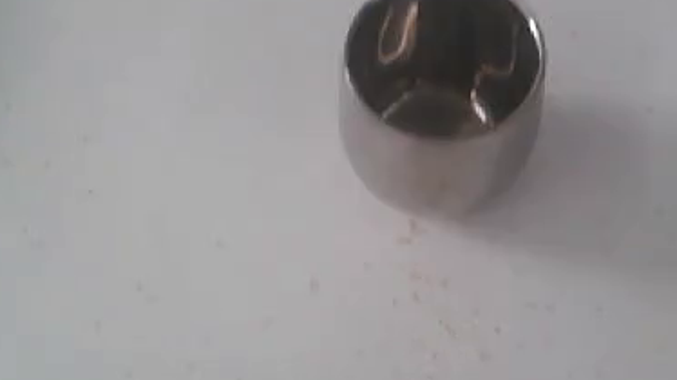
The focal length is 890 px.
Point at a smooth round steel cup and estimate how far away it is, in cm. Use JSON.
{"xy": [442, 95], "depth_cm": 35.0}
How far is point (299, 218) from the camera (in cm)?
36.4
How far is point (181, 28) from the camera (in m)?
0.401
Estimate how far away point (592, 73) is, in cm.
38.1
